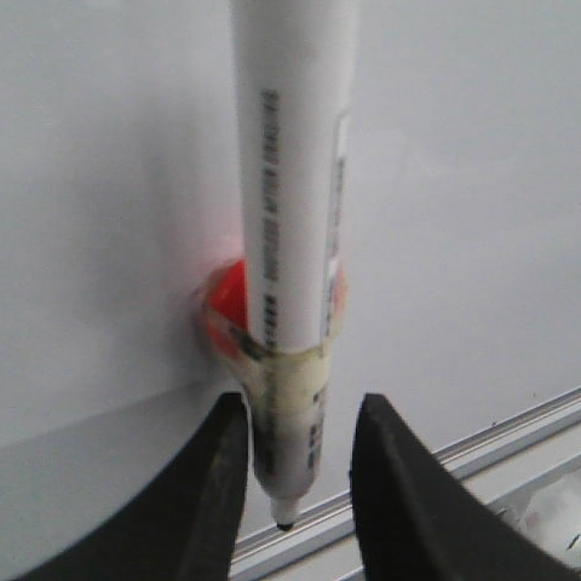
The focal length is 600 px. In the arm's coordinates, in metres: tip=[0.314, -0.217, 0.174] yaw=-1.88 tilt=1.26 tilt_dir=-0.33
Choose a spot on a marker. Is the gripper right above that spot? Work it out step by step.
Marker: pixel (294, 45)
Going straight down, the gripper lands at: (302, 435)
Error right in the image ≈ -0.008 m
Error up in the image ≈ -0.001 m
Image right, in the arm's axes = (cos(yaw), sin(yaw)) = (cos(-1.88), sin(-1.88)) = (-0.304, -0.953)
Image up, in the arm's axes = (-sin(yaw), cos(yaw)) = (0.953, -0.304)
Move = error right * image right + error up * image up = -0.008 * (-0.304, -0.953) + (-0.001) * (0.953, -0.304) = (0.001, 0.008) m
Target = tip + move = (0.314, -0.217) + (0.001, 0.008) = (0.315, -0.209) m
Distance to move = sqrt(0.001^2 + 0.008^2) = 0.008 m
Lined up (within 0.02 m)? 0.008 < 0.02, so yes
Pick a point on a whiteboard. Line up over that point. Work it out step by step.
Whiteboard: pixel (517, 236)
Going straight down, the gripper lands at: (302, 435)
Error right in the image ≈ 0.057 m
Error up in the image ≈ 0.061 m
Image right, in the arm's axes = (cos(yaw), sin(yaw)) = (cos(-1.88), sin(-1.88)) = (-0.304, -0.953)
Image up, in the arm's axes = (-sin(yaw), cos(yaw)) = (0.953, -0.304)
Move = error right * image right + error up * image up = 0.057 * (-0.304, -0.953) + 0.061 * (0.953, -0.304) = (0.041, -0.073) m
Target = tip + move = (0.314, -0.217) + (0.041, -0.073) = (0.355, -0.290) m
Distance to move = sqrt(0.041^2 + (-0.073)^2) = 0.084 m
Lined up before the move (within 0.02 m)? 0.084 >= 0.02, so no
